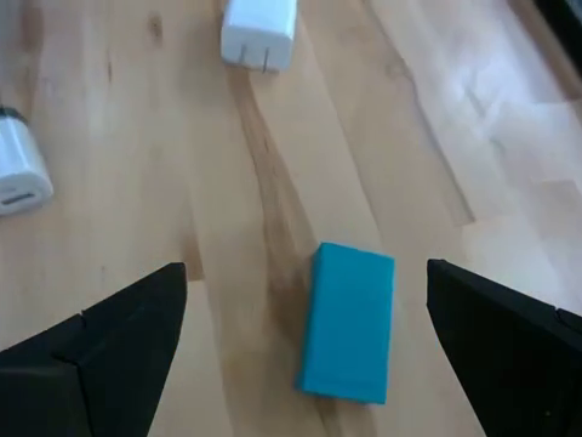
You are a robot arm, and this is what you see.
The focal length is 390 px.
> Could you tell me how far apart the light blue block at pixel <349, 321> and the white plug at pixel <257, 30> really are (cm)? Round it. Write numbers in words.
Fifteen centimetres
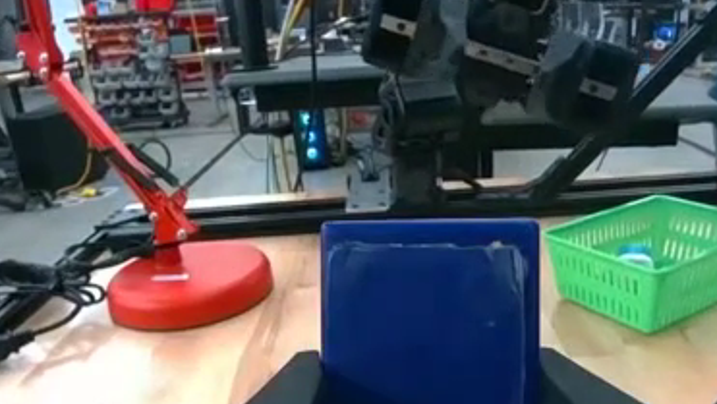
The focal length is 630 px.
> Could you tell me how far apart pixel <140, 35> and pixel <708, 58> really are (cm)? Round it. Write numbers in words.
Four hundred seventy-eight centimetres
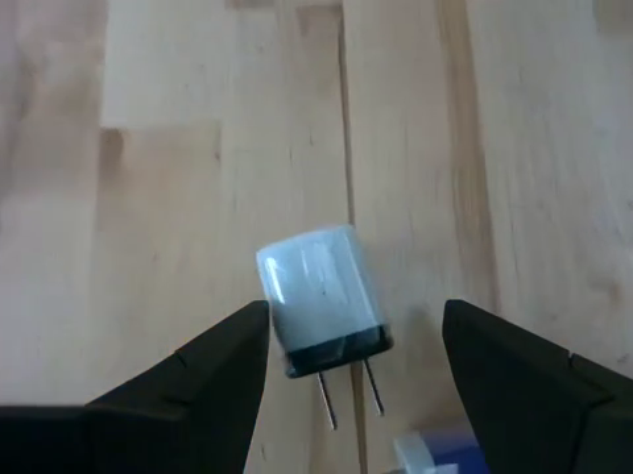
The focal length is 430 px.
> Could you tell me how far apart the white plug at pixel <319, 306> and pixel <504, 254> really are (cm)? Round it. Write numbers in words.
Seven centimetres
